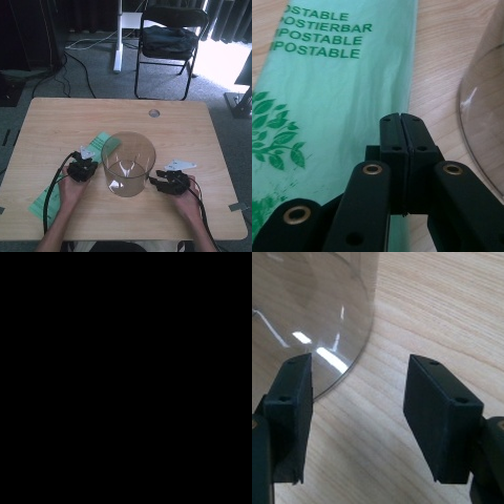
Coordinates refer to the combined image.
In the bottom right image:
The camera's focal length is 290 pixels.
farther-by the spot at x=326, y=494 vs the spot at x=450, y=466: 3.5 centimeters
camera range to the spot at x=369, y=301: 16.7 centimeters
farther one between the spot at x=451, y=472 and the spot at x=465, y=296: the spot at x=465, y=296
farther of the spot at x=255, y=372 and the spot at x=280, y=454: the spot at x=255, y=372
